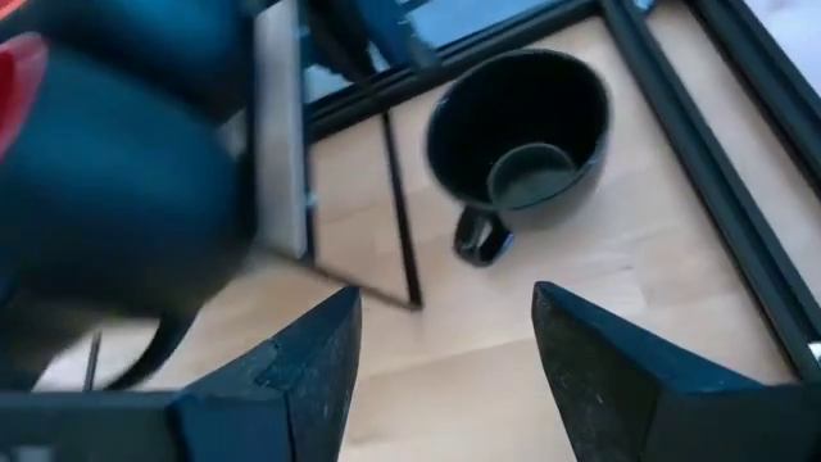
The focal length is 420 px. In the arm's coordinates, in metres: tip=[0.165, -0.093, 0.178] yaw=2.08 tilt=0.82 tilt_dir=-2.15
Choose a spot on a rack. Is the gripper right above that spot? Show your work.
Rack: pixel (404, 212)
Spot straight below the gripper: (555, 350)
Gap right in the image ≈ -0.114 m
Gap up in the image ≈ 0.118 m
Image right, in the arm's axes = (cos(yaw), sin(yaw)) = (cos(2.08), sin(2.08)) = (-0.487, 0.873)
Image up, in the arm's axes = (-sin(yaw), cos(yaw)) = (-0.873, -0.487)
Move = gap right × image right + gap up × image up = -0.114 × (-0.487, 0.873) + 0.118 × (-0.873, -0.487) = (-0.047, -0.157) m
Target = tip + move = (0.165, -0.093) + (-0.047, -0.157) = (0.118, -0.250) m
Length of the move = √((-0.047)² + (-0.157)²) = 0.164 m
Lined up (within 0.02 m)? 0.164 ≥ 0.02, so no
